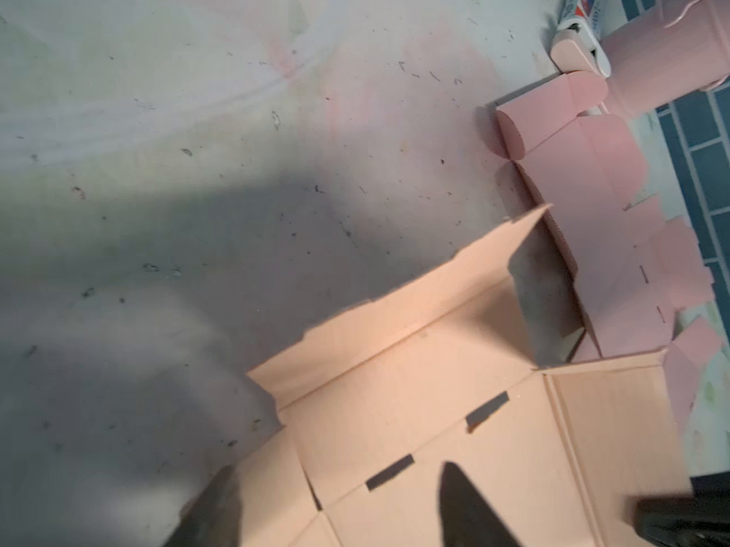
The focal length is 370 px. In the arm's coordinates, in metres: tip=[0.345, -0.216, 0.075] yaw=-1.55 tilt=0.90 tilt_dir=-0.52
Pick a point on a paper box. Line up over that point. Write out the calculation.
Paper box: pixel (411, 385)
Going straight down, the gripper lands at: (239, 444)
Error right in the image ≈ 0.047 m
Error up in the image ≈ 0.021 m
Image right, in the arm's axes = (cos(yaw), sin(yaw)) = (cos(-1.55), sin(-1.55)) = (0.021, -1.000)
Image up, in the arm's axes = (-sin(yaw), cos(yaw)) = (1.000, 0.021)
Move = error right * image right + error up * image up = 0.047 * (0.021, -1.000) + 0.021 * (1.000, 0.021) = (0.022, -0.047) m
Goal = tip + move = (0.345, -0.216) + (0.022, -0.047) = (0.367, -0.263) m
Length of the move = sqrt(0.022^2 + (-0.047)^2) = 0.052 m
Lined up before moving (within 0.02 m)? 0.052 >= 0.02, so no
